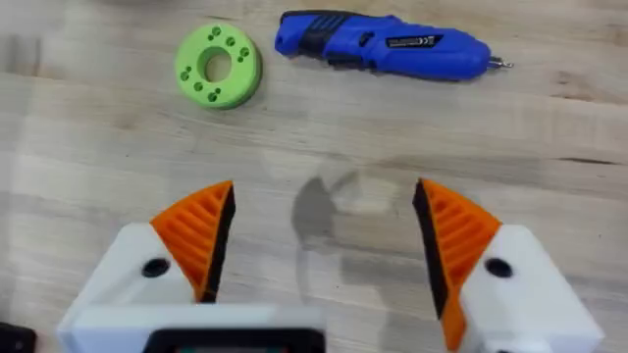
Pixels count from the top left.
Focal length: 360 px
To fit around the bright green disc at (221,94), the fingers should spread 9.1 centimetres.
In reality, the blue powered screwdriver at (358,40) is 4.9 centimetres wide.
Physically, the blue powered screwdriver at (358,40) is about 22.2 centimetres in length.
